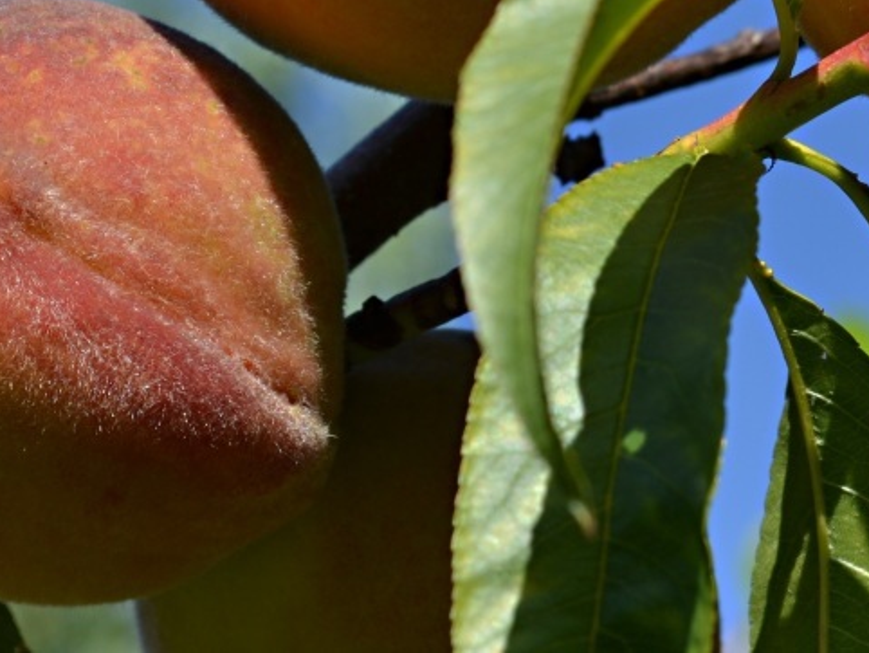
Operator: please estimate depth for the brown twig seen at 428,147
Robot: 370 mm
